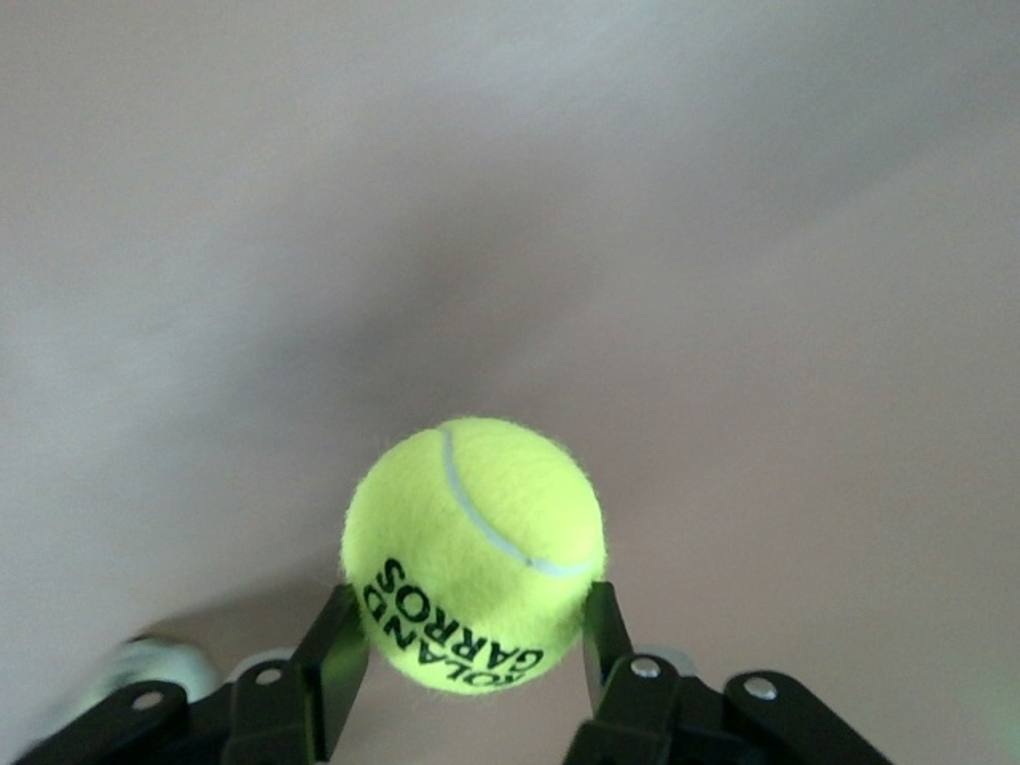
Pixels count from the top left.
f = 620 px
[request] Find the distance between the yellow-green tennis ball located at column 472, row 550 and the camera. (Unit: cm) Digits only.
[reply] 12.8
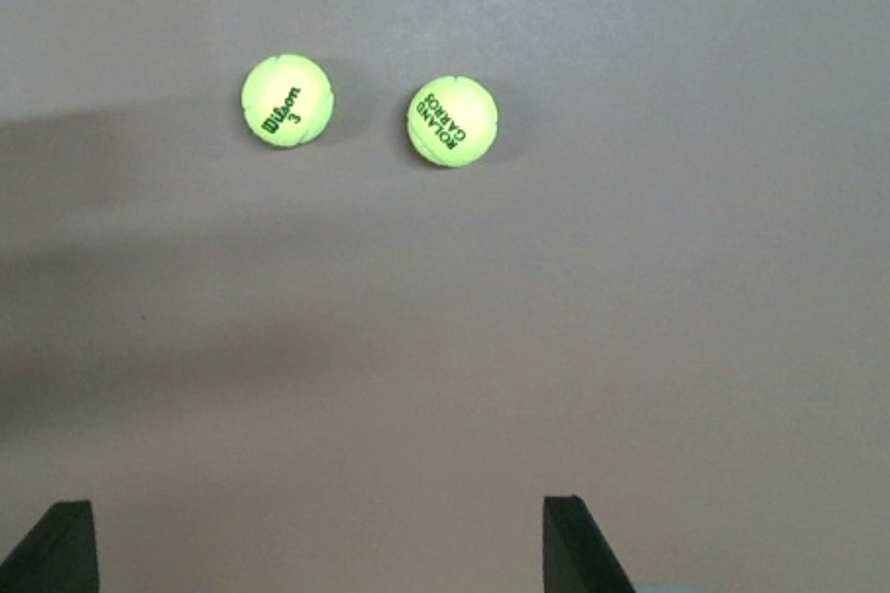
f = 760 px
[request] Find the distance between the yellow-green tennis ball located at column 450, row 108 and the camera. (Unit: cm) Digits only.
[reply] 55.1
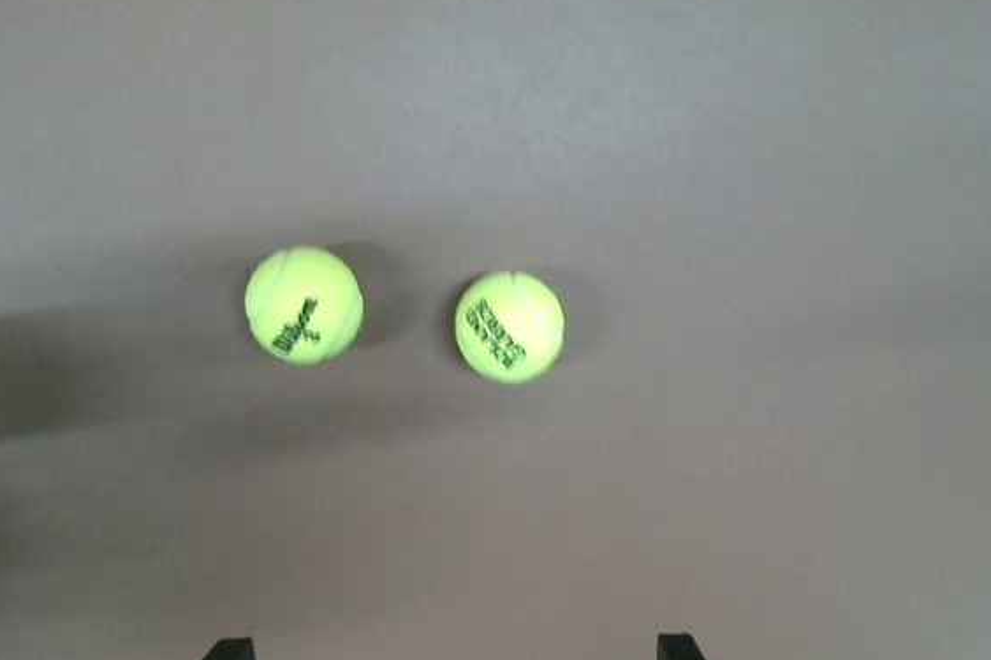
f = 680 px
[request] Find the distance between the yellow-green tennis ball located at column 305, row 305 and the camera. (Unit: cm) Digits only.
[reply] 38.4
